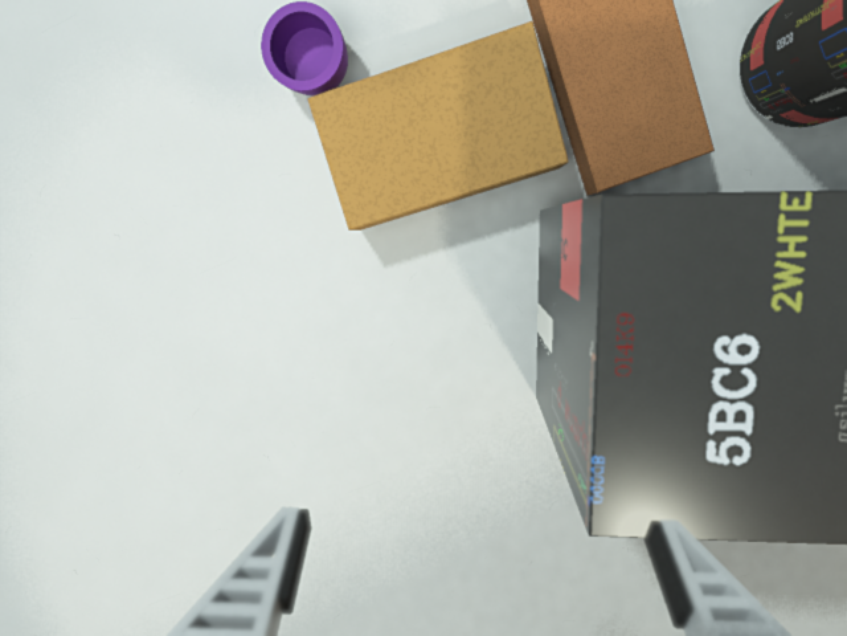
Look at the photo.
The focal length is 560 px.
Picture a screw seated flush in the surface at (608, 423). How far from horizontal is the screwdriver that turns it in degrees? 90
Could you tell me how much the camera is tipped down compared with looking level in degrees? 80
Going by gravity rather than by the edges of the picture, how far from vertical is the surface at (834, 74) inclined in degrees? 0
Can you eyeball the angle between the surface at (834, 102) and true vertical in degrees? 0
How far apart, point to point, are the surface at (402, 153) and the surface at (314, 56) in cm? 8
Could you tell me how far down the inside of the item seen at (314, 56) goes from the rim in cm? 2
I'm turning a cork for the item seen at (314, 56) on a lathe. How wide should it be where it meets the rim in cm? 3
